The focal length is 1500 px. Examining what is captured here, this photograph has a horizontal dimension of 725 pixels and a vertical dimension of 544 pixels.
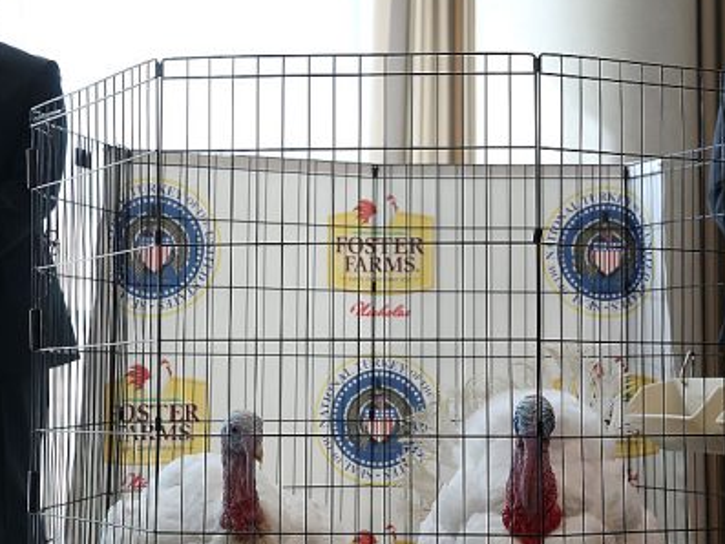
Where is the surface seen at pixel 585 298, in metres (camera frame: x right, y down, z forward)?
(0.56, 0.07, 3.71)

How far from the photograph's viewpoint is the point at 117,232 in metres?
3.32

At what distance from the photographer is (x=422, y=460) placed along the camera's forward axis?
375 centimetres

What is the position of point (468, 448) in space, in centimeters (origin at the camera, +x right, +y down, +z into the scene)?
(23, 39, 329)

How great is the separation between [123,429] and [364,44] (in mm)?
1989

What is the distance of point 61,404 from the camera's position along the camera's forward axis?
147 inches

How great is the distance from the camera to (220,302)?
3.76m

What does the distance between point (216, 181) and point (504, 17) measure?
1626 millimetres

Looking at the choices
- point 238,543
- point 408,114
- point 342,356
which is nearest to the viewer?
point 238,543

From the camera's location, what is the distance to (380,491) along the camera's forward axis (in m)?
3.74

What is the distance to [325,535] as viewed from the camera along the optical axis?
10.4 ft

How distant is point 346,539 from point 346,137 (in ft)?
6.12

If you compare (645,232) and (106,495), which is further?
(645,232)

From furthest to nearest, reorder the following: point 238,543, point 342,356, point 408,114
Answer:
1. point 408,114
2. point 342,356
3. point 238,543

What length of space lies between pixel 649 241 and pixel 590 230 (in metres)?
0.42

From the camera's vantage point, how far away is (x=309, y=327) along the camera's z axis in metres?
3.82

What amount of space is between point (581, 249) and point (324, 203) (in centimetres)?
70

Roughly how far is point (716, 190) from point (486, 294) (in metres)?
0.62

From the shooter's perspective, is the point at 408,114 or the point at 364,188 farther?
the point at 408,114

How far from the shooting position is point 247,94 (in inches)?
187

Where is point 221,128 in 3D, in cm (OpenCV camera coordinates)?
(-44, -44, 463)

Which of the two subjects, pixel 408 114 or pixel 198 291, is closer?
pixel 198 291

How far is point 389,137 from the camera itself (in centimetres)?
482
